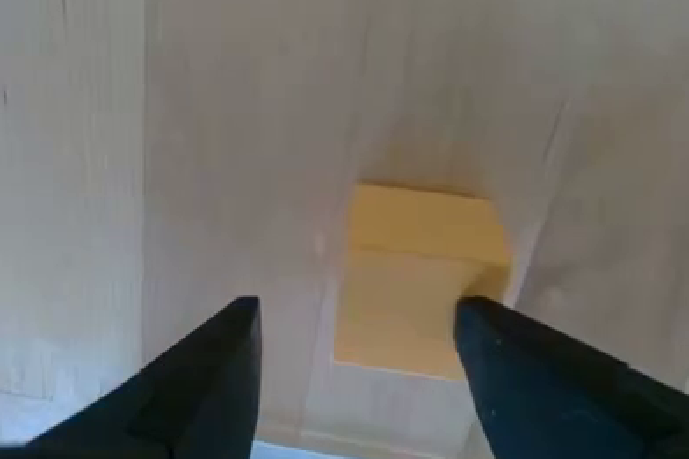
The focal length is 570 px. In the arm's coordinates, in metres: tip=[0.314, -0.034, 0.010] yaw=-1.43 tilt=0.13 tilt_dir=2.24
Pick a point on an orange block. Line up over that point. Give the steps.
Orange block: pixel (429, 255)
Where the gripper would land: (358, 325)
Gap right in the image ≈ 0.012 m
Gap up in the image ≈ 0.015 m
Image right, in the arm's axes = (cos(yaw), sin(yaw)) = (cos(-1.43), sin(-1.43)) = (0.140, -0.990)
Image up, in the arm's axes = (-sin(yaw), cos(yaw)) = (0.990, 0.140)
Move = gap right * image right + gap up * image up = 0.012 * (0.140, -0.990) + 0.015 * (0.990, 0.140) = (0.017, -0.010) m
New position = tip + move = (0.314, -0.034) + (0.017, -0.010) = (0.331, -0.044) m
Length of the move = sqrt(0.017^2 + (-0.010)^2) = 0.01972 m
Lined up already (within 0.02 m)? 0.01972 < 0.02, so yes
